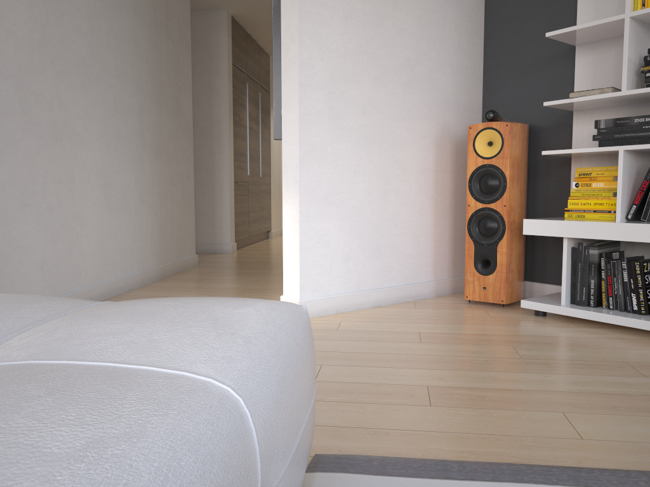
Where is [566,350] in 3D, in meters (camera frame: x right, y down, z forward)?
(0.97, 0.43, 2.26)

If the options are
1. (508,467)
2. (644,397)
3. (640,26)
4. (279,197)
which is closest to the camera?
(508,467)

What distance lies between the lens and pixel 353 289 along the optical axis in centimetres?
305

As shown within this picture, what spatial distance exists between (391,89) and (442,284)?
1209 millimetres

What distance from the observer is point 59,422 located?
500mm

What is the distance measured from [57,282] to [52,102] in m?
0.92

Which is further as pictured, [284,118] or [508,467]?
[284,118]

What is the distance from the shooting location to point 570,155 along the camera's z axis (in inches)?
116

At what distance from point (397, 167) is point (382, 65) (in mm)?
562

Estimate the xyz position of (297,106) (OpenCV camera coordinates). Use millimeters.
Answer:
(-135, -672, 2754)

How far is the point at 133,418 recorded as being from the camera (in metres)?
0.53

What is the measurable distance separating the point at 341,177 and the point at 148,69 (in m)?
1.88

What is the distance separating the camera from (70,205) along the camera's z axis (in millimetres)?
3026

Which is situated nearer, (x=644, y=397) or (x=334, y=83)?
(x=644, y=397)

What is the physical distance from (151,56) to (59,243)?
1.71 metres

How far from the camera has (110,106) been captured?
11.3 ft

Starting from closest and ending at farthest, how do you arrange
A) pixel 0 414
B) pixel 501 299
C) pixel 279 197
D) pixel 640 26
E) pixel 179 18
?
pixel 0 414, pixel 640 26, pixel 501 299, pixel 179 18, pixel 279 197

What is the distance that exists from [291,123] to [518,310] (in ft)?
5.12

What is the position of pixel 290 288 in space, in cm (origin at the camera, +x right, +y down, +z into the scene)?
(-18, 23, 289)

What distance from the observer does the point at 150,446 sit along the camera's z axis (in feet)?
1.62

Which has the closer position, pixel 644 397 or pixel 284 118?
pixel 644 397

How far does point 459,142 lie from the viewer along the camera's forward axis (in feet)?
11.5

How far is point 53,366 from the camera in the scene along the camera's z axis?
2.22 feet
